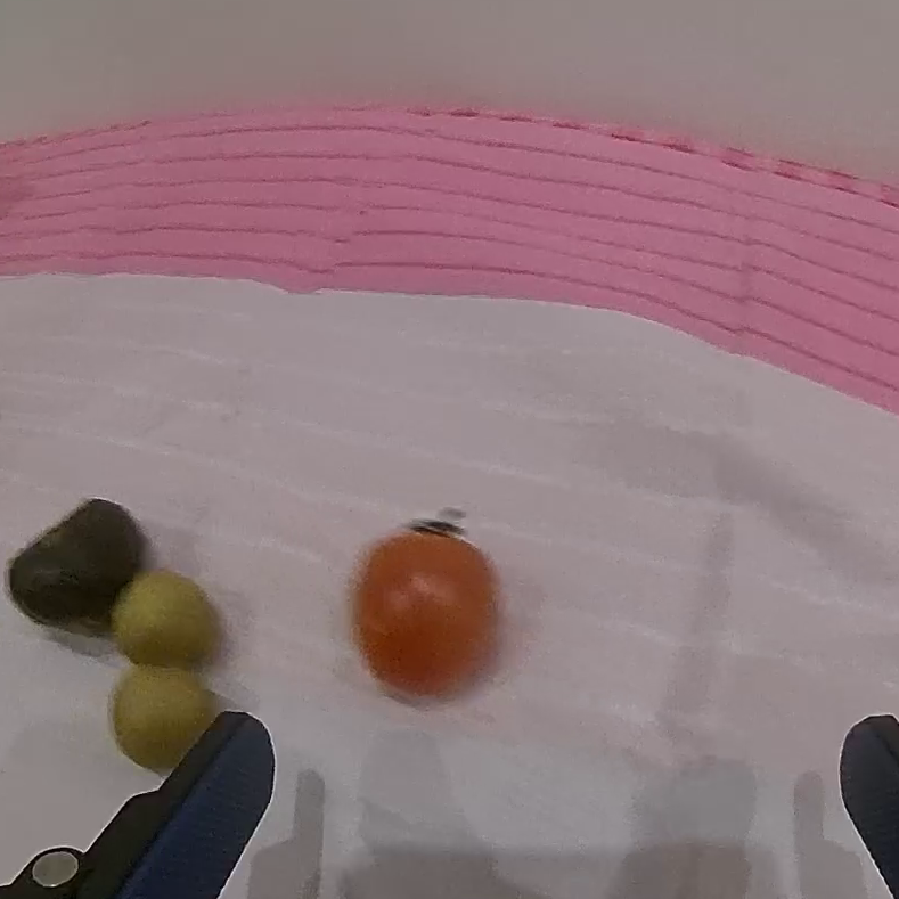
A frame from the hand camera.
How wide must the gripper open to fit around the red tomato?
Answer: Roughly 3.1 cm.
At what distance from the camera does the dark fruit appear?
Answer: Roughly 13.7 cm.
